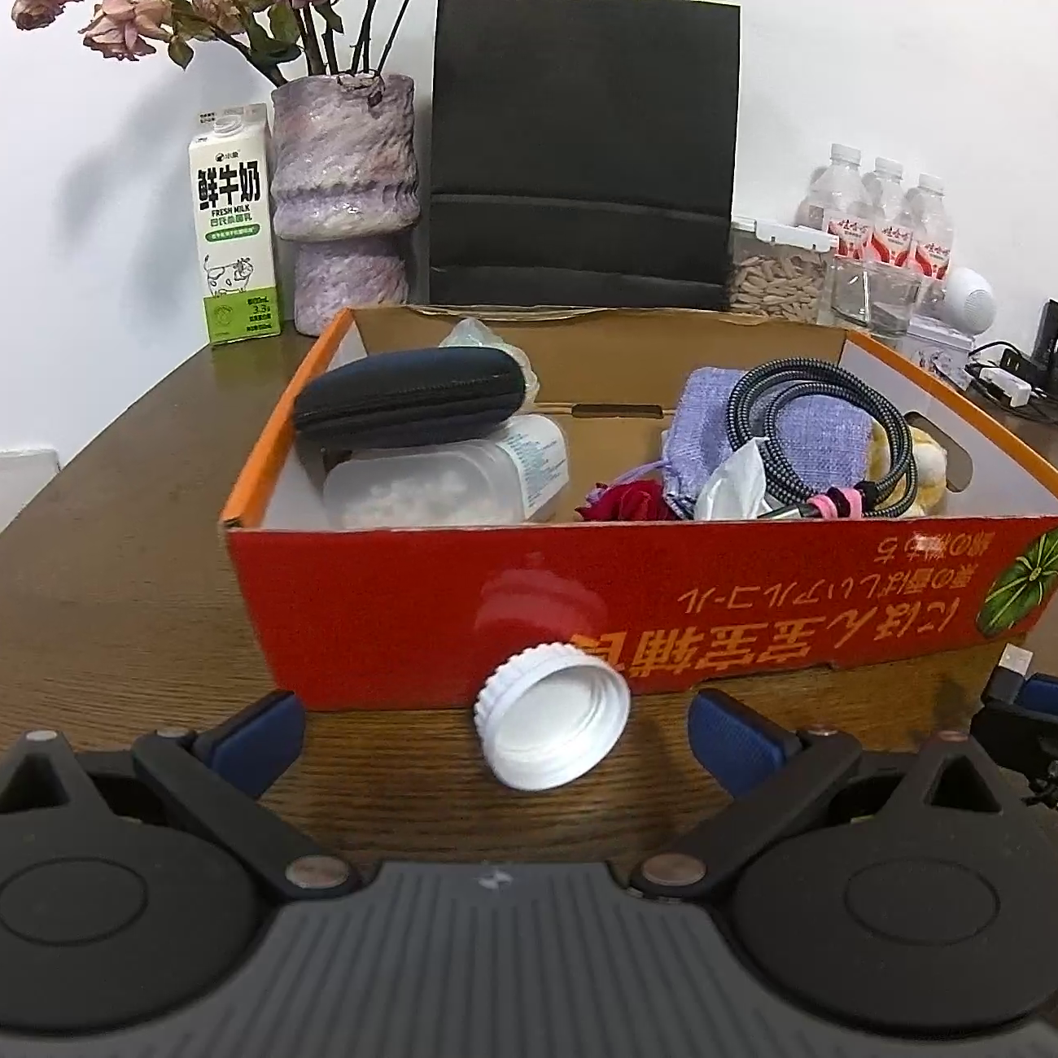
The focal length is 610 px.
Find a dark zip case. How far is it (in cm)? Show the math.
Location: (414, 395)
Edge pixels: (293, 413), (525, 385)
Size in the image = √((525 - 293)² + (413 - 385)²) = 234 px
True size ≈ 7.0 cm
Distance from the camera = focal length × true size / size in the image = 610 × 7.0 / 234 = 18.2 cm
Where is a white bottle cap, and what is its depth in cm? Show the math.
Location: (554, 717)
Edge pixels: (486, 764), (610, 666)
Size in the image = √((610 - 486)² + (764 - 666)²) = 158 px
True size ≈ 4.1 cm
Distance from the camera = focal length × true size / size in the image = 610 × 4.1 / 158 = 15.8 cm
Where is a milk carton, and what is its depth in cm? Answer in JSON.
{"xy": [235, 237], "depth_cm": 46.2}
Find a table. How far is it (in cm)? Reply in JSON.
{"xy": [121, 603], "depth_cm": 22.0}
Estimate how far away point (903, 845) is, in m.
0.055
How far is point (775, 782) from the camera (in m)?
0.078
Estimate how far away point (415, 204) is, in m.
0.466
